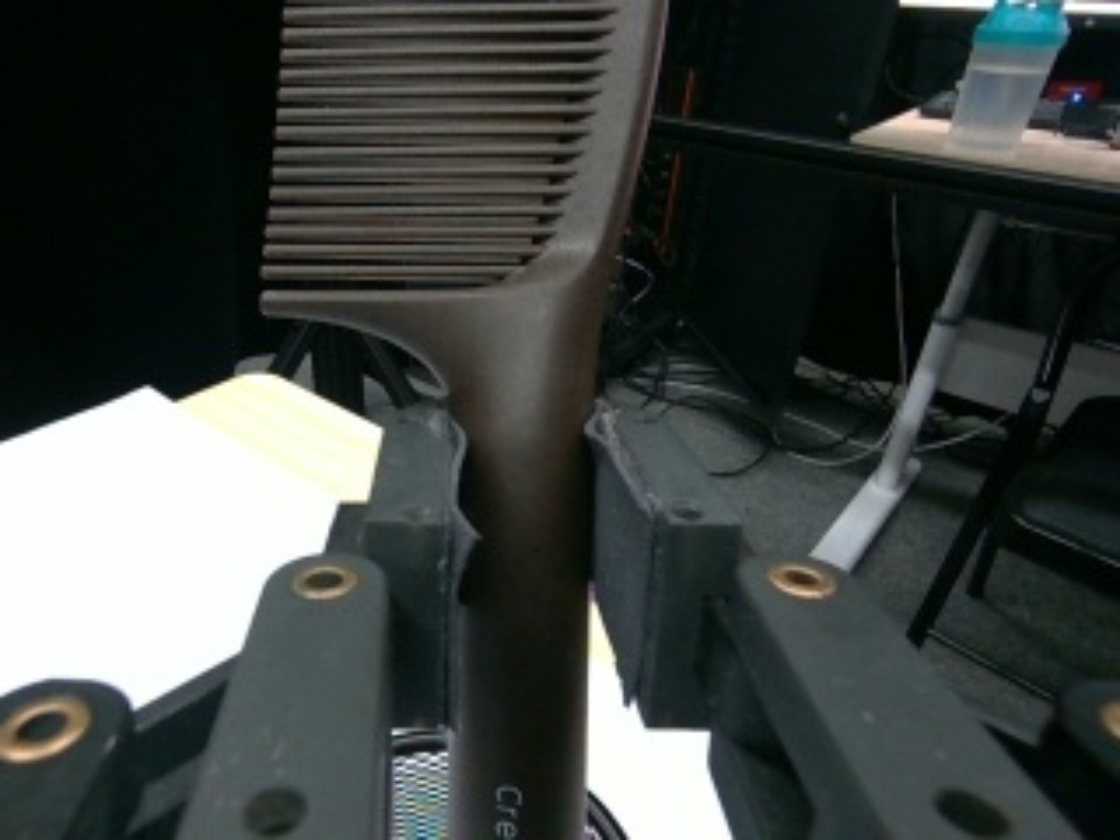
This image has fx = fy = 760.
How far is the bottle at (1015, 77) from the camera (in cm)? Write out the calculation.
Real size ≈ 8.3 cm
Edges: (971, 57), (1041, 89)
Size in the image = √((1041 - 971)² + (89 - 57)²) = 77 px
Depth = focal length × real size / size in the image = 760 × 8.3 / 77 = 81.9 cm
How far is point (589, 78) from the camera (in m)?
0.097
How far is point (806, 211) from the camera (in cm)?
140.9
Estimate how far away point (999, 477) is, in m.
0.857
